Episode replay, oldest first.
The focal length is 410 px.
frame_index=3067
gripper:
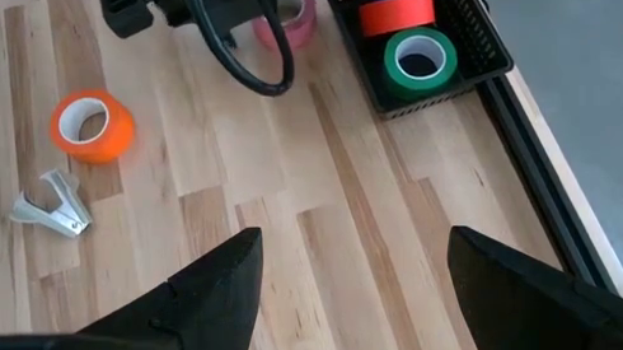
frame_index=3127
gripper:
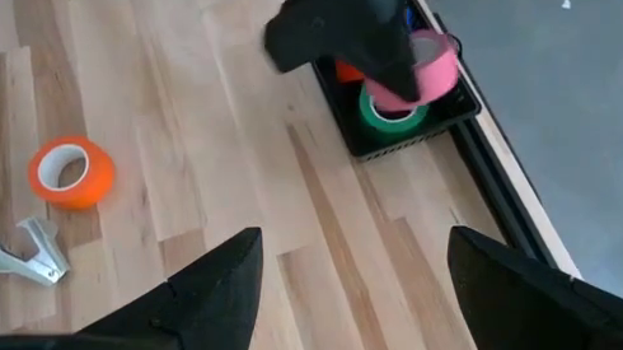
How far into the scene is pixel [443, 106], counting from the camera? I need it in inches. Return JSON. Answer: {"result_in": 14.3}
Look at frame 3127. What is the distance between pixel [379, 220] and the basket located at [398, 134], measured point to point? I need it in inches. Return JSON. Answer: {"result_in": 3.0}
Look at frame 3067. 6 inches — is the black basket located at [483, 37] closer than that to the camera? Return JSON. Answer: {"result": false}
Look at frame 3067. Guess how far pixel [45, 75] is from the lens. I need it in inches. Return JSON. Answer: {"result_in": 15.5}
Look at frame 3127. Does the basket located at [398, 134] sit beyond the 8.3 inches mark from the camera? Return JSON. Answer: {"result": true}
